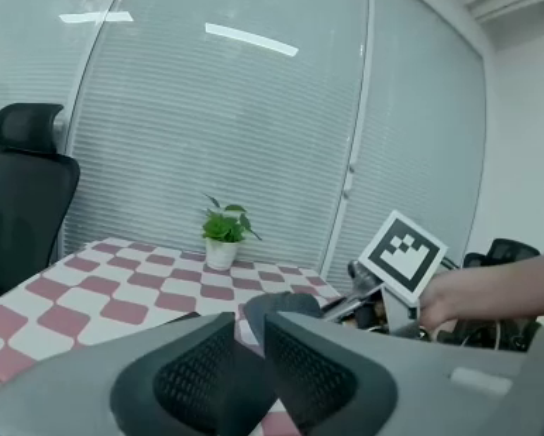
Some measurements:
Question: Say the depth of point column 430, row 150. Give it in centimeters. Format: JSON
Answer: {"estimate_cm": 95.0}

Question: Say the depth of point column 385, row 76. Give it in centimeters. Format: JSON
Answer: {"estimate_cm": 82.0}

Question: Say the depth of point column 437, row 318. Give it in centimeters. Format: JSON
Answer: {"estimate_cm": 18.2}

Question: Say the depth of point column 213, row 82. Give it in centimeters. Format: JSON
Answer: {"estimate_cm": 66.5}

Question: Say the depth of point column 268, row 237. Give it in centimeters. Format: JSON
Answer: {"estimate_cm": 81.5}

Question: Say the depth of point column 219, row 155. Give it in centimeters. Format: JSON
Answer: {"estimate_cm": 71.9}

